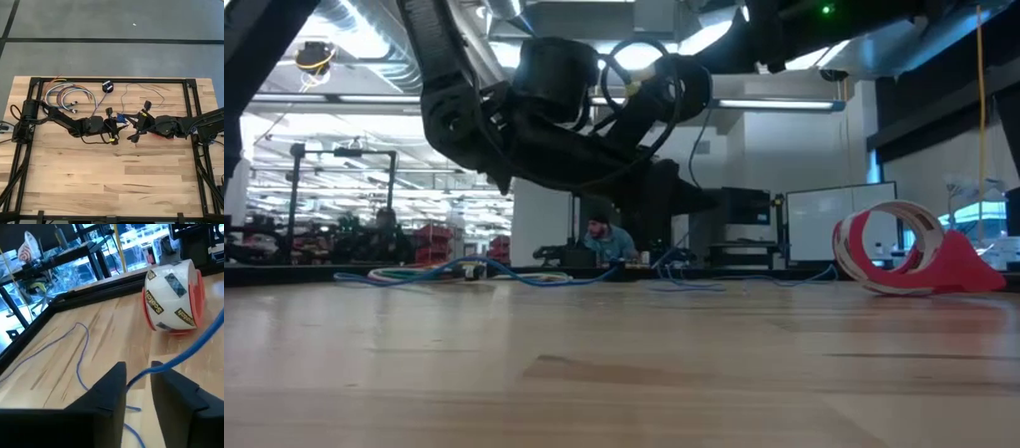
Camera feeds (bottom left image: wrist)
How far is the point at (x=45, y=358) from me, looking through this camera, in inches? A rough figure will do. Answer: 14 in
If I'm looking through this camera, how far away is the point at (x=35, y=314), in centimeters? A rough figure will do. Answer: 321 cm
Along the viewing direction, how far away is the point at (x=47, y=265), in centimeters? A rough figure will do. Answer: 176 cm
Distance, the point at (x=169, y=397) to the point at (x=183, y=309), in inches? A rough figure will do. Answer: 6 in
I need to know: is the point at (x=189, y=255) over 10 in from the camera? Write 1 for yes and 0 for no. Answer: 1
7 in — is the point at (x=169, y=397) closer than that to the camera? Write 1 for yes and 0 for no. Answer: 1
